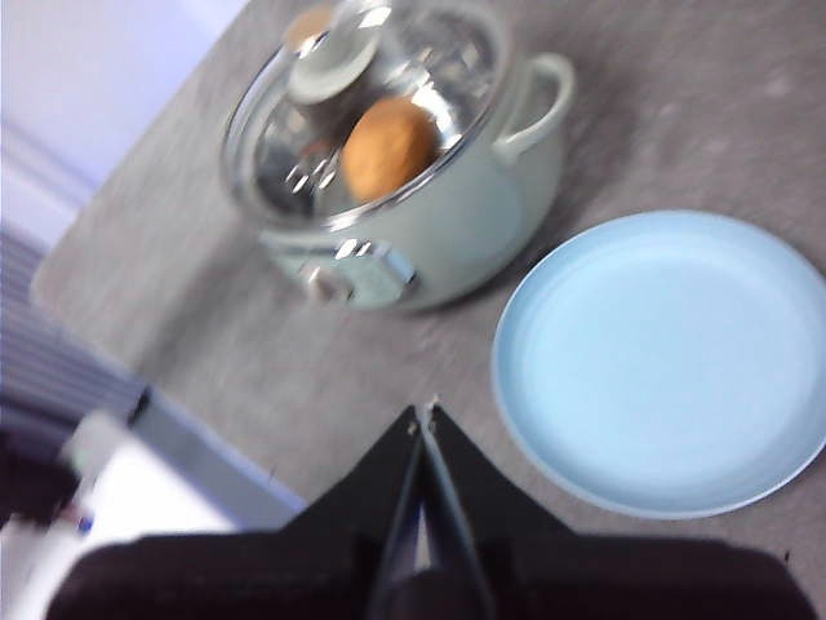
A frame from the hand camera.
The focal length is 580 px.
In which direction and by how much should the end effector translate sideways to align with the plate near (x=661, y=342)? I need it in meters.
From here, 0.153 m right.
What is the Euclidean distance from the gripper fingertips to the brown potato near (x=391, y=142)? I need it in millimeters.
Close to 336 mm.
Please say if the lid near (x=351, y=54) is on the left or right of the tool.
From what I can see, left.
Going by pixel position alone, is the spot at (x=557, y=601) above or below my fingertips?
In the picture, the spot at (x=557, y=601) is below the fingertips.
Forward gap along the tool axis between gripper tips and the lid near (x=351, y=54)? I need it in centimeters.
About 30.2 cm along the axis.
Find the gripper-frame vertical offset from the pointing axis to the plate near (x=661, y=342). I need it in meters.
It's 0.084 m down in the gripper's frame.
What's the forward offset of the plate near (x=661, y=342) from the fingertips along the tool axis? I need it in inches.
Looks like 8.9 in.
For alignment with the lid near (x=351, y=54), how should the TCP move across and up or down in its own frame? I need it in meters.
It's 0.046 m left and 0.089 m up.
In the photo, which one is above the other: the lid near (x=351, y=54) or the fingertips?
The lid near (x=351, y=54) appears above the fingertips in the photo.
